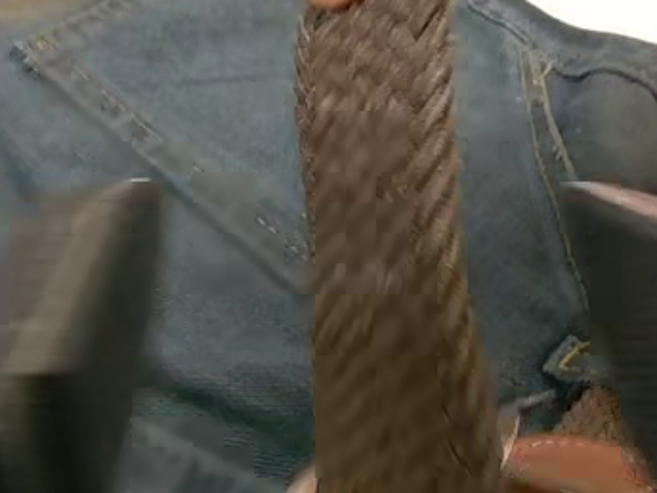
(1) Compared with the spot at (583, 249), is the spot at (232, 419) farther from the camera?
Solution: yes
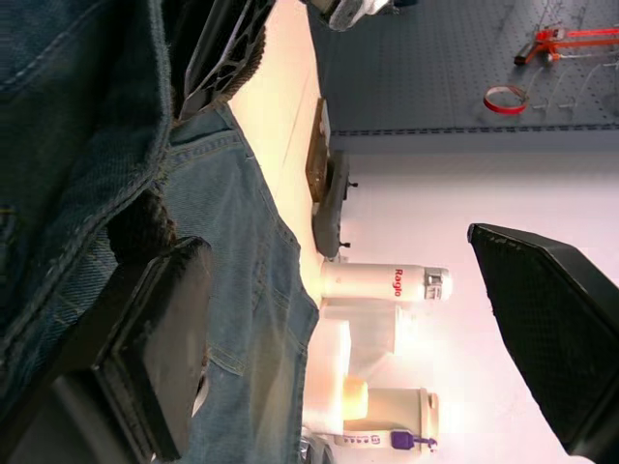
(2) Compared with the spot at (235, 210), is the spot at (583, 357) farther from the camera?
Solution: no
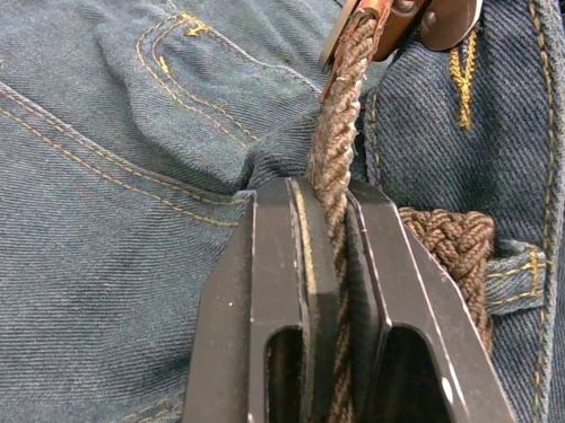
(3) Compared with the spot at (277, 95), is the spot at (321, 371) farther from the camera?
Solution: no
